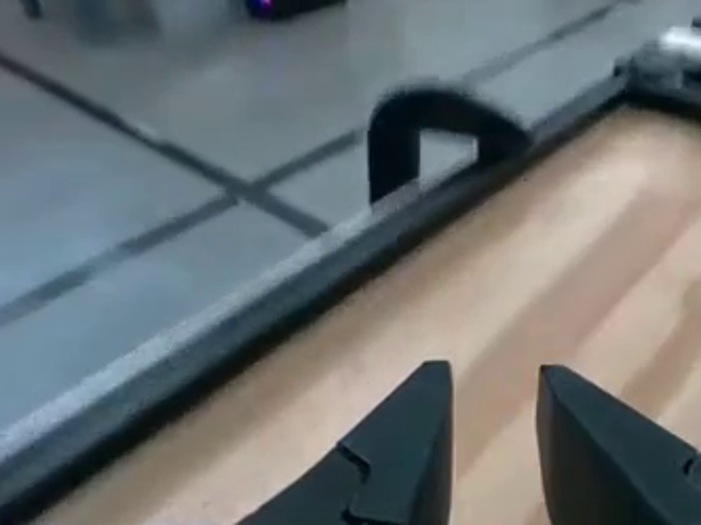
Checking: how far is the surface at <176, 386> from my camera right now? A rough figure will do. -> about 0.3 m
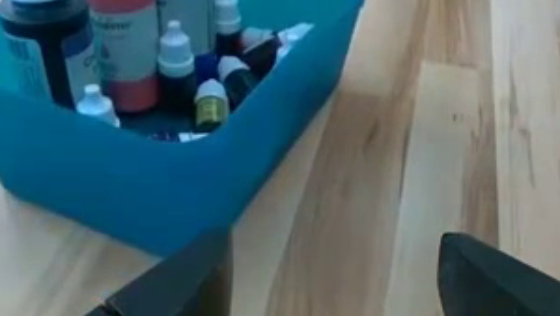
Checking: how far is the surface at <107, 129> from my camera right now? A rough figure will do. -> about 0.2 m
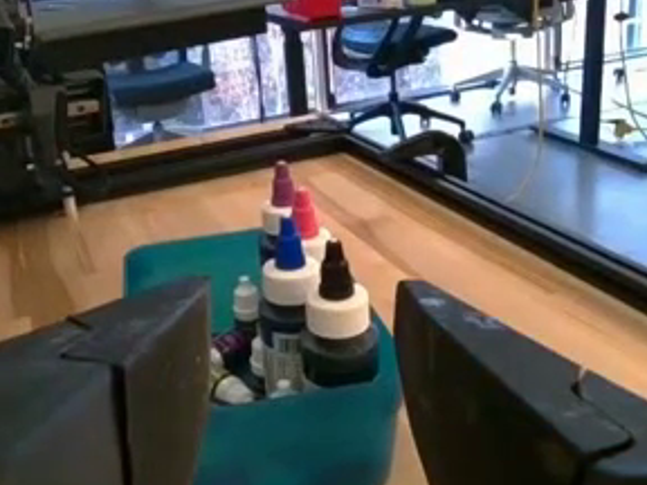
Checking: how far is the surface at <558, 209> from my camera right now? A rough figure will do. -> about 2.7 m
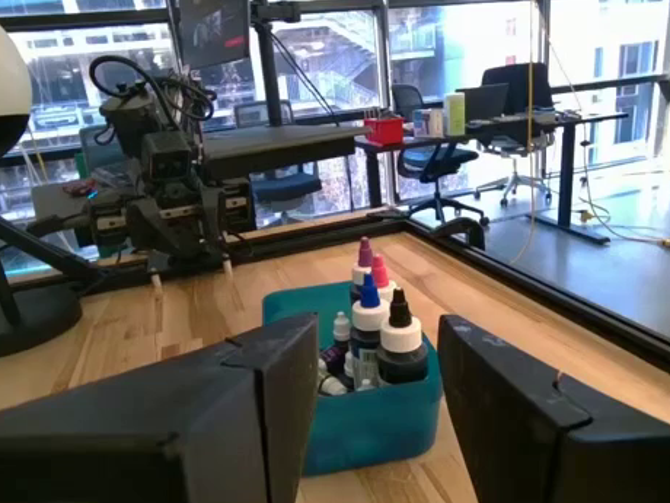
Checking: how far is the surface at <375, 273> from my camera right now? A rough figure will do. -> about 0.4 m
